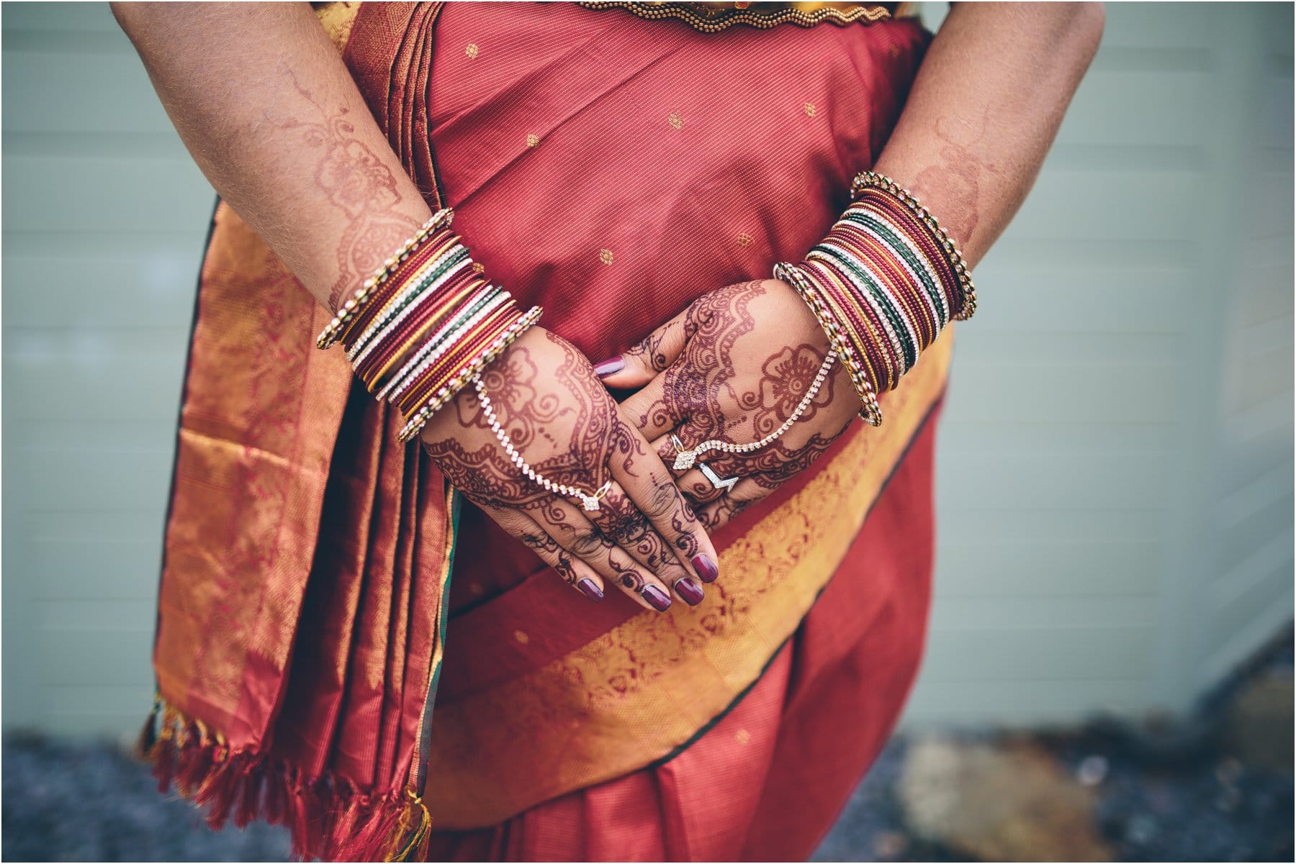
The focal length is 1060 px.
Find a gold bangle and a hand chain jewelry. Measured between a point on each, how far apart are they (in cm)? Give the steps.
Gold bangle: pixel (931, 226), depth ≈ 43.6 cm
Hand chain jewelry: pixel (747, 448), depth ≈ 43.2 cm
Gap in the image plane ≈ 11.9 cm
Depth gap = 43.6 - 43.2 = 0.4 cm
Total distance = sqrt(gap in the image plane^2 + depth gap^2) = sqrt(11.9^2 + 0.4^2) = 11.9 cm
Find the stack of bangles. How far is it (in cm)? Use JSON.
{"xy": [883, 285], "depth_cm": 42.5}
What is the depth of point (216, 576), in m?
0.534
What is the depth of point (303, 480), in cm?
48.8
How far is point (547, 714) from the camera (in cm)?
50.7
